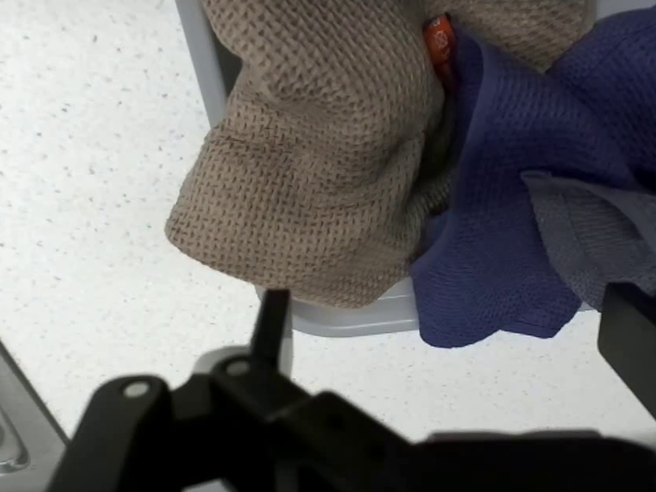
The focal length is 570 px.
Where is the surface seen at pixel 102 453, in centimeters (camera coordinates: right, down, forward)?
(-3.5, 3.2, 9.0)

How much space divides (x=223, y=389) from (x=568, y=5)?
235 mm

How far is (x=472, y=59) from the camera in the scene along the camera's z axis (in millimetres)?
247

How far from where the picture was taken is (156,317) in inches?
15.67

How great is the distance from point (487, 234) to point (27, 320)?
1.011 feet

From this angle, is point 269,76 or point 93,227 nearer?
point 269,76

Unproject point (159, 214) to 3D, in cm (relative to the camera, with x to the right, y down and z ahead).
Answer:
(-9.8, -1.8, 33.8)

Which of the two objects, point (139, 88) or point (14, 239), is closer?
point (139, 88)

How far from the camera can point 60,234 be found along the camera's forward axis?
1.131 feet

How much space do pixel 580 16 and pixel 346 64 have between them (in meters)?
0.122

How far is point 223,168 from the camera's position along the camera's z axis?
0.270 m

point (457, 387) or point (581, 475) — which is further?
point (457, 387)

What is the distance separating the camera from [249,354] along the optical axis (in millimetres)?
117

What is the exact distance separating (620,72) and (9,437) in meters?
0.522

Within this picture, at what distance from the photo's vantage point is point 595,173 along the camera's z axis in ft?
0.857

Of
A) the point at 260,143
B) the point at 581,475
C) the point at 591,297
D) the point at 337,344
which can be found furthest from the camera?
the point at 337,344

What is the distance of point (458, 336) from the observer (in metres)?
0.351

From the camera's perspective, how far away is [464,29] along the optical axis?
0.249 m

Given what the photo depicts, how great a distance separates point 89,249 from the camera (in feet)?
1.160

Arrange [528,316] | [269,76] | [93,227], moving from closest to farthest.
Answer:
[269,76], [93,227], [528,316]

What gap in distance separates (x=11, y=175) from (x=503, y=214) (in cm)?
26.0

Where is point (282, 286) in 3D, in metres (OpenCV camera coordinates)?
(-0.022, 0.020, 0.283)

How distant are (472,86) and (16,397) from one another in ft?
1.342
